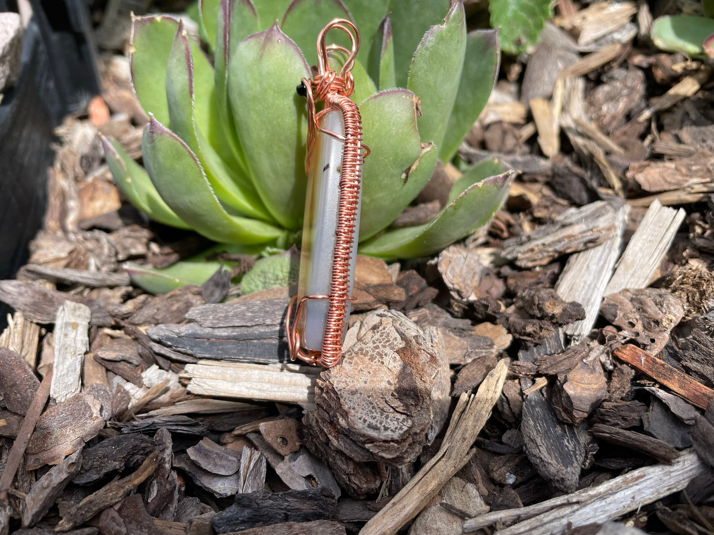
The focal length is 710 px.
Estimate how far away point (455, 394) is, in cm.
14.6
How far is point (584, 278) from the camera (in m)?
0.16
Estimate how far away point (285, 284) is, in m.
0.16
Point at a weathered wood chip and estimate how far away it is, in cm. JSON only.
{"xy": [563, 235], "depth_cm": 16.4}
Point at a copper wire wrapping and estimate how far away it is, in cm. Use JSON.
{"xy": [350, 190], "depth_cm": 13.6}
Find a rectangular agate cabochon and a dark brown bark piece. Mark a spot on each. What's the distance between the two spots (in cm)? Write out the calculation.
Rectangular agate cabochon: at (322, 232), depth ≈ 13.8 cm
Dark brown bark piece: at (553, 443), depth ≈ 13.3 cm
Gap in the image plane ≈ 5.9 cm
Depth gap = 13.8 - 13.3 = 0.5 cm
Total distance = sqrt(gap in the image plane^2 + depth gap^2) = sqrt(5.9^2 + 0.5^2) = 5.9 cm
